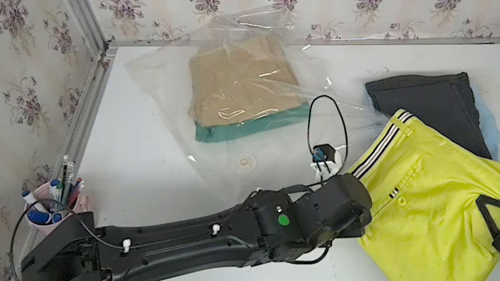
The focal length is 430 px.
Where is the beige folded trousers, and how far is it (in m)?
(244, 79), 1.003 m
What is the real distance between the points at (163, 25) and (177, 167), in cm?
45.1
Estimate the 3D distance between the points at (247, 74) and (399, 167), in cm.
42.6
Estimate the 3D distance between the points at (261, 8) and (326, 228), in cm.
75.0
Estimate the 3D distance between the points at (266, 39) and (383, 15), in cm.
34.4
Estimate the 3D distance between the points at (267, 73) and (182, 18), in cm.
34.1
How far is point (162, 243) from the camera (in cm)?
45.3
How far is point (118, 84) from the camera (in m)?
1.14
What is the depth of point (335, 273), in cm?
83.1
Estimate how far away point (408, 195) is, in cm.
73.1
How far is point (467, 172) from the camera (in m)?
0.68
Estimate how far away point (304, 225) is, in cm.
56.7
